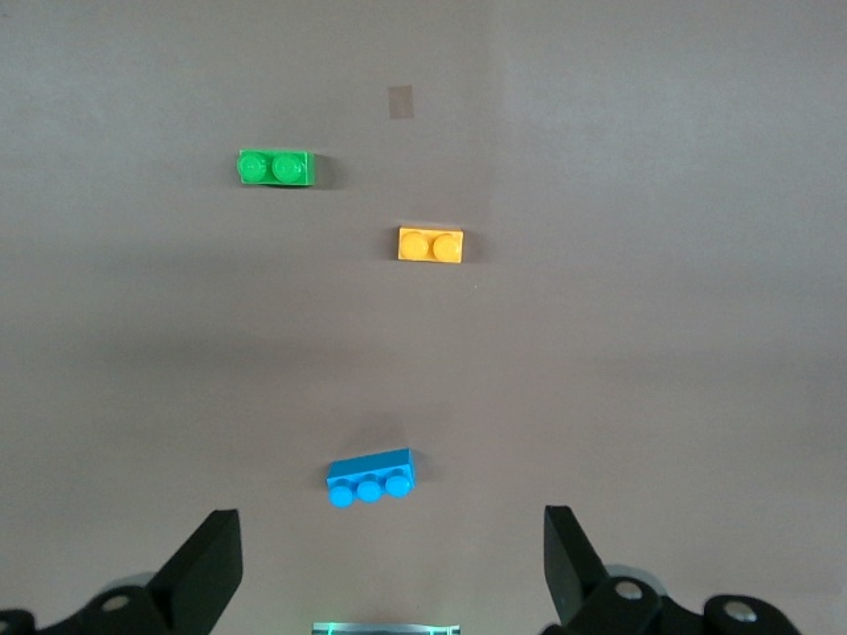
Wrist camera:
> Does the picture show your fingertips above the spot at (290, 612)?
Yes.
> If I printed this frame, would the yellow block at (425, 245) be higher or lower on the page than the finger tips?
Higher.
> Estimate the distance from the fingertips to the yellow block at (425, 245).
36.8 centimeters.
